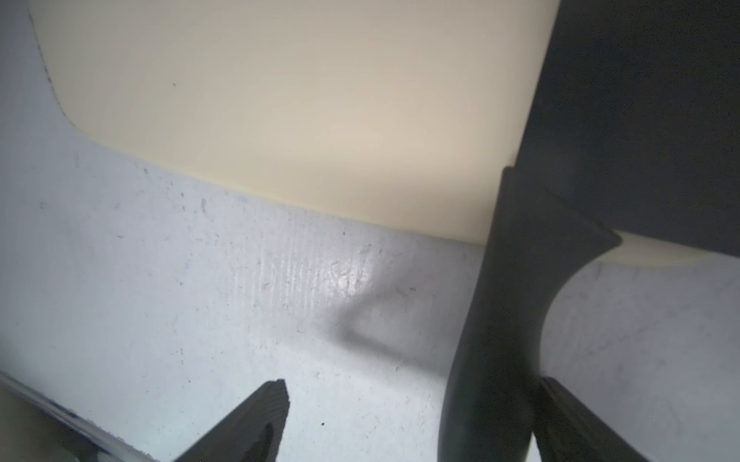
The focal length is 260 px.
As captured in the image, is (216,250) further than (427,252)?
Yes

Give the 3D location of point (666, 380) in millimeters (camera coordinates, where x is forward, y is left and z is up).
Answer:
(82, -93, -44)

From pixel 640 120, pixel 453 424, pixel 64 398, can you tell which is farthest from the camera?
pixel 64 398

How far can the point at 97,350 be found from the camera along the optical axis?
17.0 centimetres

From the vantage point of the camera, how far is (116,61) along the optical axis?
0.11 m

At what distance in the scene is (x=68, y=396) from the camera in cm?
19.5

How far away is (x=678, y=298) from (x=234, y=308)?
0.547 ft

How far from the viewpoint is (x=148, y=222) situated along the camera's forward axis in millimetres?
132

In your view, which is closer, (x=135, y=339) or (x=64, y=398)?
(x=135, y=339)

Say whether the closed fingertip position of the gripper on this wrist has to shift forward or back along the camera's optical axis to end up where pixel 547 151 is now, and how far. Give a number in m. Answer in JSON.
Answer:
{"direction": "back", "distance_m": 0.019}

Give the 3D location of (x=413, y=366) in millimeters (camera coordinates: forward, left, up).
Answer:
(105, -16, -50)

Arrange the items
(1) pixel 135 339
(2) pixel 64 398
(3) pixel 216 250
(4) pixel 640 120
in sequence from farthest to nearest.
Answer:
1. (2) pixel 64 398
2. (1) pixel 135 339
3. (3) pixel 216 250
4. (4) pixel 640 120

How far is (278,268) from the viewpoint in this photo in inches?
4.48

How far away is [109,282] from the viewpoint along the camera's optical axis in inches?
5.97

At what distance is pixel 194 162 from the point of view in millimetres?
114

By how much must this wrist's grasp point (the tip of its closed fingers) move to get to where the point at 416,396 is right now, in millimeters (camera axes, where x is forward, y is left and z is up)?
(13, -13, -12)

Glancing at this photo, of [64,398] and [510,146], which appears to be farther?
[64,398]

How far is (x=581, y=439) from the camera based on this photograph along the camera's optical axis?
0.07 metres

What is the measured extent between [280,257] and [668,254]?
130 millimetres

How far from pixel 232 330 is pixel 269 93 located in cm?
10.5

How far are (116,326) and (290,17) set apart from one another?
192 mm

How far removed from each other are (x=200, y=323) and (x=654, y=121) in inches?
7.58

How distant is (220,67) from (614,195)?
13.9 centimetres

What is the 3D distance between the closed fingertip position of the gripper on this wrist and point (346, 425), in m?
0.04

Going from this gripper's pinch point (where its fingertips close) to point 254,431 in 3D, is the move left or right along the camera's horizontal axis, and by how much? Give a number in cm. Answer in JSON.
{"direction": "left", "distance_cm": 4.0}

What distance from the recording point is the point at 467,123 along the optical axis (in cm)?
8.0

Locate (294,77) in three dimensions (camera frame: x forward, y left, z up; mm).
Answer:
(92, 28, 52)
